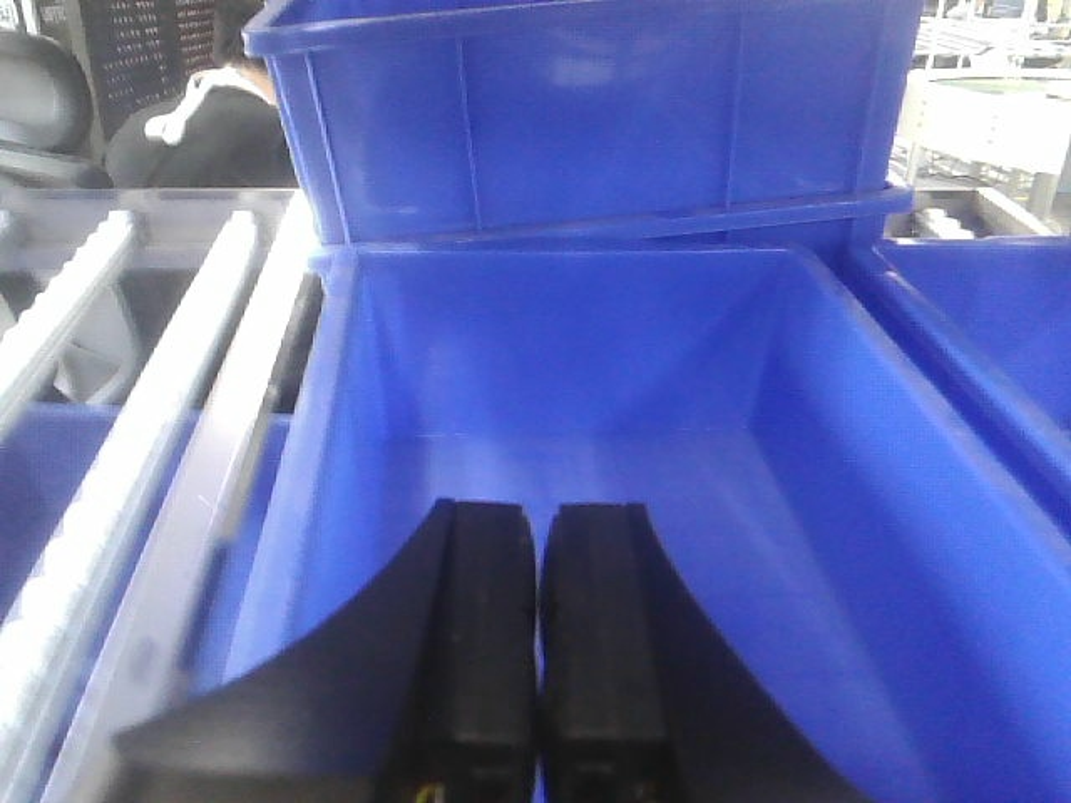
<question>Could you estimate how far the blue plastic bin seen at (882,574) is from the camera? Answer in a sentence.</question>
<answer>The z-distance from the camera to the blue plastic bin seen at (882,574) is 48.8 cm.</answer>
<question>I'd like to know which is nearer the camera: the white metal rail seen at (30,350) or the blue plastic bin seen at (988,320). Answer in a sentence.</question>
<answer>Between the white metal rail seen at (30,350) and the blue plastic bin seen at (988,320), the lens is nearest to the blue plastic bin.</answer>
